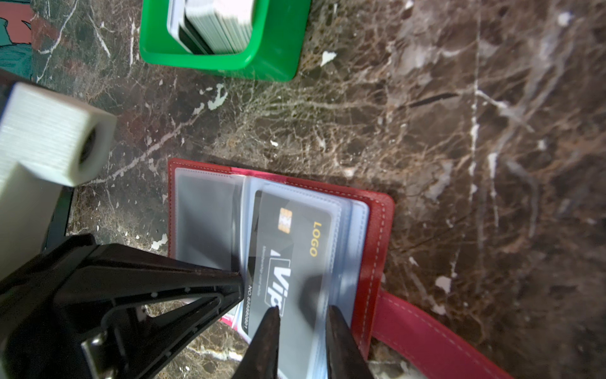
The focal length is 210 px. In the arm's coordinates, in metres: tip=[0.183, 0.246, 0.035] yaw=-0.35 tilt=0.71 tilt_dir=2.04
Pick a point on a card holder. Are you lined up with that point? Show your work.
Card holder: pixel (380, 230)
Going straight down, the gripper lands at: (308, 309)
Error right in the image ≈ 0.030 m
Error up in the image ≈ 0.037 m
Image right, in the arm's axes = (cos(yaw), sin(yaw)) = (cos(-0.35), sin(-0.35)) = (0.939, -0.343)
Image up, in the arm's axes = (-sin(yaw), cos(yaw)) = (0.343, 0.939)
Move = error right × image right + error up × image up = 0.030 × (0.939, -0.343) + 0.037 × (0.343, 0.939) = (0.041, 0.024) m
New position = tip + move = (0.183, 0.246) + (0.041, 0.024) = (0.224, 0.270) m
Length of the move = √(0.041² + 0.024²) = 0.048 m
Lined up (within 0.02 m)? 0.048 ≥ 0.02, so no
